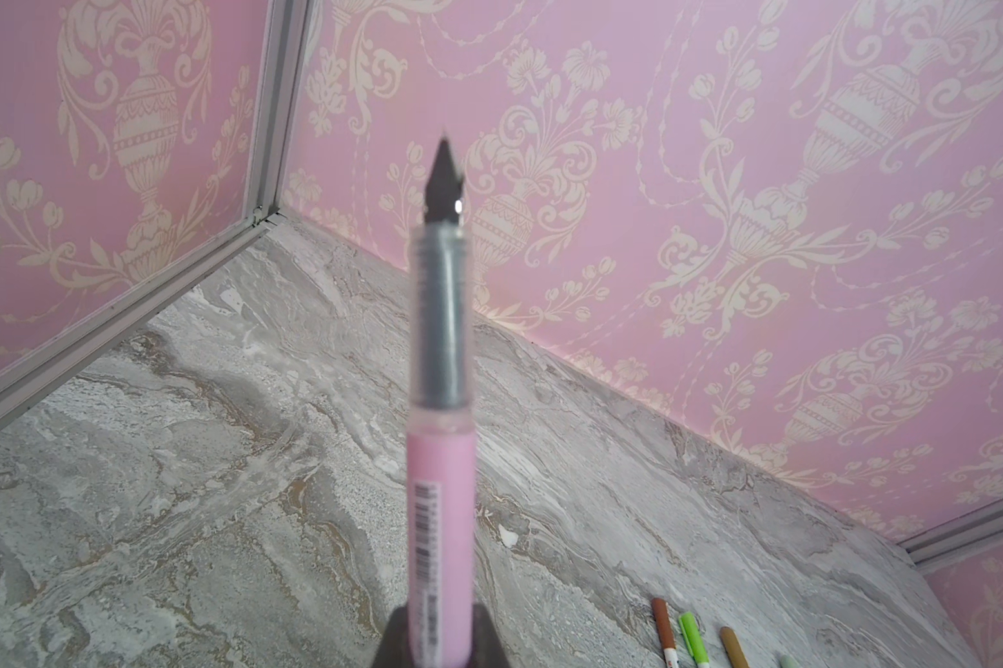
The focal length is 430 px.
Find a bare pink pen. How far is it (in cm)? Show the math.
Pixel: (441, 430)
Edges: (407, 455), (475, 455)
Size in the image = 475 - 407 = 68 px
Actual size ≈ 1.1 cm
Depth = focal length * actual size / size in the image = 430 * 1.1 / 68 = 7.0 cm
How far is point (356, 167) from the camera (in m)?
0.597
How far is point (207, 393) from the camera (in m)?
0.372
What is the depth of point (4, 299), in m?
0.333
